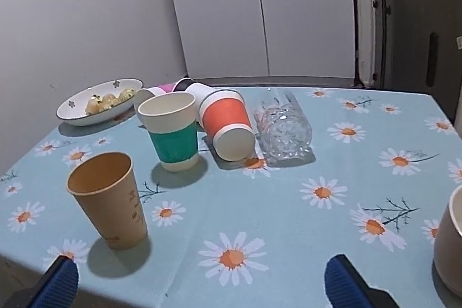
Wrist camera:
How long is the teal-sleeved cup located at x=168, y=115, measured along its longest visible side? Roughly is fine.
Approximately 111 millimeters.
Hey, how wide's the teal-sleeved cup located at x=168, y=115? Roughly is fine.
Around 60 millimeters, I'd say.
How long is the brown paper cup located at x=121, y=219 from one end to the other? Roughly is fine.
Somewhere around 103 millimeters.
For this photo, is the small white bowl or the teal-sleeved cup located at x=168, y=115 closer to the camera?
The teal-sleeved cup.
